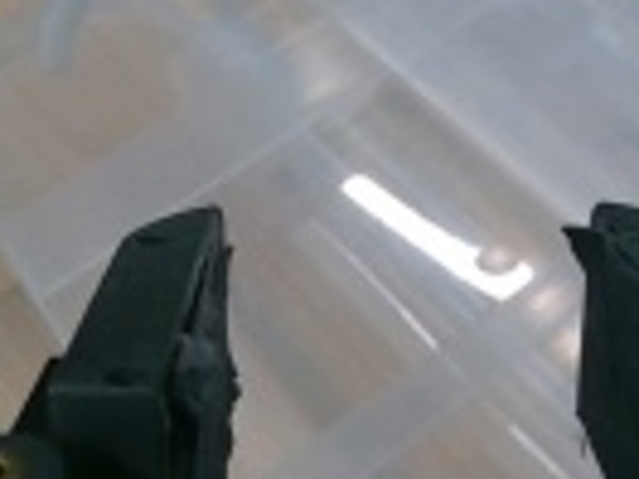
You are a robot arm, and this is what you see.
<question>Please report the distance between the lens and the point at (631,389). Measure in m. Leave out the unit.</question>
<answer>0.089</answer>
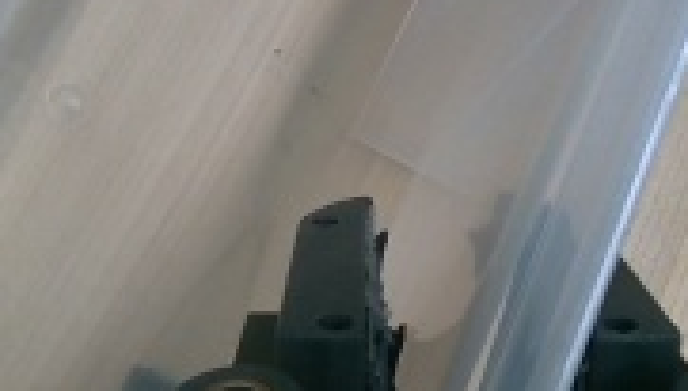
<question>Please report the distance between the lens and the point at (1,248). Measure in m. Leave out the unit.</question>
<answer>0.159</answer>
